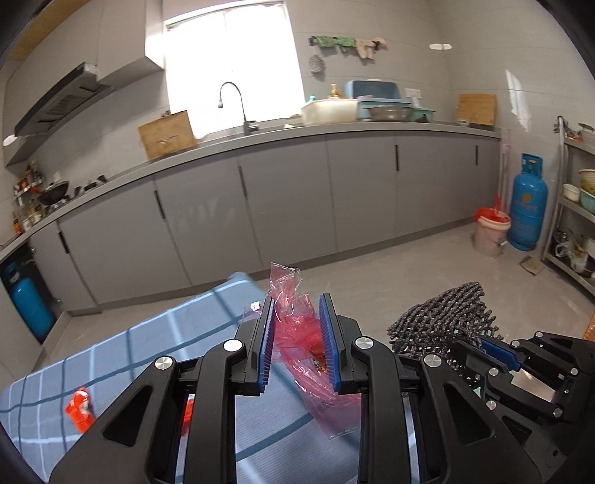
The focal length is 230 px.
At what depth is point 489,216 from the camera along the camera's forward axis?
1039mm

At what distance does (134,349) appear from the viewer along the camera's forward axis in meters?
0.305

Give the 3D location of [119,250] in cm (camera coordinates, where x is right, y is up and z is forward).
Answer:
(-97.8, -3.5, 101.5)

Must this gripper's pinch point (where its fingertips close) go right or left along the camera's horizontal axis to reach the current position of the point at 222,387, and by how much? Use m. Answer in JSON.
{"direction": "left", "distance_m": 0.021}

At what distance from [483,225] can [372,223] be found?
0.719 metres

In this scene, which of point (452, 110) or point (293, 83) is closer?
point (293, 83)

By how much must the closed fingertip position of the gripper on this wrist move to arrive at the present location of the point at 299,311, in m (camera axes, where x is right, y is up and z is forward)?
(0.003, -0.004, 0.000)

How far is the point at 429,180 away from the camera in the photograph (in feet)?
4.001

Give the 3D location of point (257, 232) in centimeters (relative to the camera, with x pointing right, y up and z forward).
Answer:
(-19.0, 5.9, 115.3)

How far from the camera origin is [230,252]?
3.832 ft

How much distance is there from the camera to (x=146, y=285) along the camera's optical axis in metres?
1.141

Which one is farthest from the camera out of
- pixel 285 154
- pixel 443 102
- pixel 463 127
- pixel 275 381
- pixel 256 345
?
pixel 443 102

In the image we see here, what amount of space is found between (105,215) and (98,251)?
0.816 ft

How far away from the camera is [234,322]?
1.190 feet

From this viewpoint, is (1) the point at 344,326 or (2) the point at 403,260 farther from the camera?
(2) the point at 403,260

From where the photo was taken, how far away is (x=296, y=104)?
140.9cm

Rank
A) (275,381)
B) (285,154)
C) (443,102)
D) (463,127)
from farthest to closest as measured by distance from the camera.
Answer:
1. (443,102)
2. (463,127)
3. (285,154)
4. (275,381)

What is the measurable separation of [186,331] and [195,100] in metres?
1.546

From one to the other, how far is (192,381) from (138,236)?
1.238 meters

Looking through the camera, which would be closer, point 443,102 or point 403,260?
point 403,260

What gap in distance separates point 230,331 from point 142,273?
1.082m

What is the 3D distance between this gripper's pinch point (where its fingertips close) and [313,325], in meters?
0.018

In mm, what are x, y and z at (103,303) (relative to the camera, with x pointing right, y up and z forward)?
(-1305, -406, 1124)

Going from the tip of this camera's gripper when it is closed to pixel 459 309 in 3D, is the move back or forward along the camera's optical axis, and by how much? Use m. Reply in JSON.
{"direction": "forward", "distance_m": 0.026}

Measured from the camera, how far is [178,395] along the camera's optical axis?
6.0cm

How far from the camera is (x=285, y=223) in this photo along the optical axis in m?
1.162

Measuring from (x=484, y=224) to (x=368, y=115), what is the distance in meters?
0.944
